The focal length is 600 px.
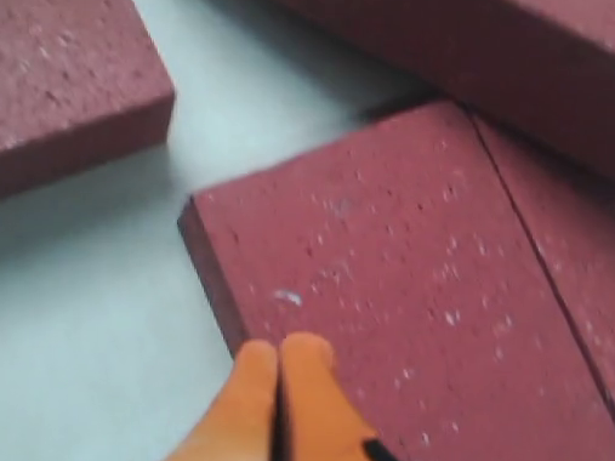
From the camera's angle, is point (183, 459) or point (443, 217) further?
point (443, 217)

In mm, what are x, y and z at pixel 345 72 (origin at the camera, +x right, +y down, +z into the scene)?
(18, -74, 281)

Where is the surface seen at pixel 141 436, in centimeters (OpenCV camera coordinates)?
(-6.2, 7.6, 22.2)

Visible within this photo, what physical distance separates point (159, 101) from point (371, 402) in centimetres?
12.6

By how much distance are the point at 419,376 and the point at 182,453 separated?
14.8cm

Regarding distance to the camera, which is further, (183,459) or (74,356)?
(74,356)

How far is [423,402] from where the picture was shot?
0.211 metres

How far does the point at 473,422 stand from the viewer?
21.5 cm

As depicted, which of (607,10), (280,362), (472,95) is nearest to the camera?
(280,362)

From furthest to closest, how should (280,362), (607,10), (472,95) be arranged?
(472,95), (607,10), (280,362)

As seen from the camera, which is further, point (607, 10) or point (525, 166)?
point (525, 166)

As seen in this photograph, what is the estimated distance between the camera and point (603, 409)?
0.758 ft

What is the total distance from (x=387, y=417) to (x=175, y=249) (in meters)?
0.104

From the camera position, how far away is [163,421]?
0.740ft

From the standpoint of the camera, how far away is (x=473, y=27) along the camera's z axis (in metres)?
0.210

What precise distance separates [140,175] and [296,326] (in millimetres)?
93

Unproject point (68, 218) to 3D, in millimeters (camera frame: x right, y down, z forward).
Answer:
(-92, -4, 229)

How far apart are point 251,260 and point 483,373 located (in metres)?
0.093

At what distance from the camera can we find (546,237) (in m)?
0.235

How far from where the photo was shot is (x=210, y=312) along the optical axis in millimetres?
240

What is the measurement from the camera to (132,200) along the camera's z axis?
0.238 m

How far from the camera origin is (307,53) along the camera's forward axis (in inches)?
10.93

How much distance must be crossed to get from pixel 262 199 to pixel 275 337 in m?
0.048
